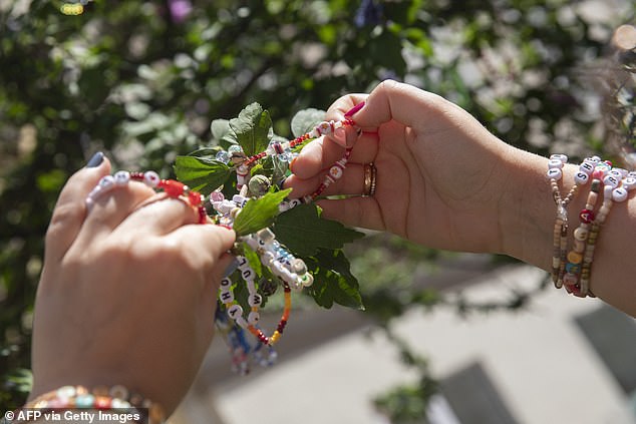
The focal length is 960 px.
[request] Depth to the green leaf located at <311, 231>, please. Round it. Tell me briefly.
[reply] The distance from the camera to the green leaf located at <311, 231> is 51 cm.
